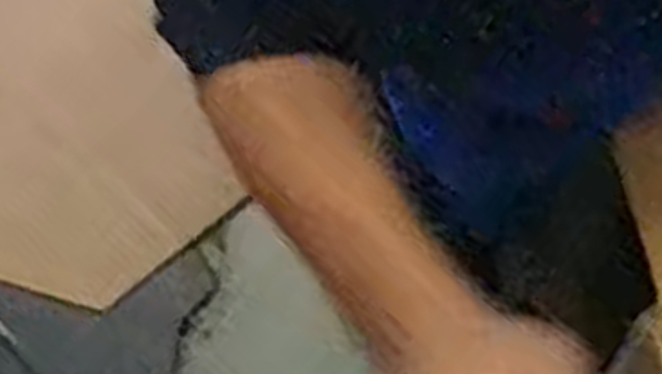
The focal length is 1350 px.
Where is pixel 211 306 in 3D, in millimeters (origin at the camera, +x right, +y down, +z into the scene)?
(-81, 81, 914)

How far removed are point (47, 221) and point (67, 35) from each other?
14.7 centimetres

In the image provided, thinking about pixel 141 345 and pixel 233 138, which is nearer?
pixel 233 138

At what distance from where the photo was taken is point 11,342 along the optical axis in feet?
2.85

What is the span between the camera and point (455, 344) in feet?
1.68

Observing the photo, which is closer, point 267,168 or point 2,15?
point 267,168

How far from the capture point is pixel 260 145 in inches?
25.14

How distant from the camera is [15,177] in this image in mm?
1025

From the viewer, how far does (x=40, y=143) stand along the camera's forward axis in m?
1.03

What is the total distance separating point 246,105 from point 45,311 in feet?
1.07

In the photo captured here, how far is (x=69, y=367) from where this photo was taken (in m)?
0.88

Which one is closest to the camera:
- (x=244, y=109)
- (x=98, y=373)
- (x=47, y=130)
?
(x=244, y=109)

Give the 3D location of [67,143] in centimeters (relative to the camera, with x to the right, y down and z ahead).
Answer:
(-20.4, -3.4, 103.5)

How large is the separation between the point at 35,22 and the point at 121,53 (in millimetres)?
72

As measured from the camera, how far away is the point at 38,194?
1.03 metres

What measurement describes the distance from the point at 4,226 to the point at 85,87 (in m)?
0.12

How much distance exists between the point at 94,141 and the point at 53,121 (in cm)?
3.5

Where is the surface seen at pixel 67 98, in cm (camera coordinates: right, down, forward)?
(-20.4, -6.9, 103.6)

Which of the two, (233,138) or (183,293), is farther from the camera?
(183,293)

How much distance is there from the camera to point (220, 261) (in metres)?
0.93

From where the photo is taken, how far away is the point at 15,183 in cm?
102.5

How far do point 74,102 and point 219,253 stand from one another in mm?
197

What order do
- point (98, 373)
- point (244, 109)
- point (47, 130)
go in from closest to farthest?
point (244, 109)
point (98, 373)
point (47, 130)
